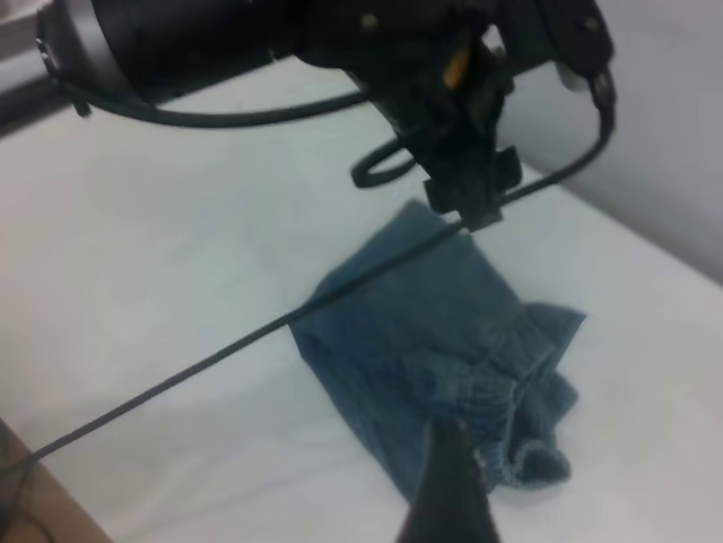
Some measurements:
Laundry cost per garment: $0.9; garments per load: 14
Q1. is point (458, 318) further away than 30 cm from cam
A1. yes

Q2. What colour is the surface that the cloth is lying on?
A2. White

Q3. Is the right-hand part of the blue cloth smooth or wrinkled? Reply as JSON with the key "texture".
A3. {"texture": "wrinkled"}

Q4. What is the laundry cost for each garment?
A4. The laundry cost is $0.9 per garment.

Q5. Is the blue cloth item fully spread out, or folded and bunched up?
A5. Folded and bunched up

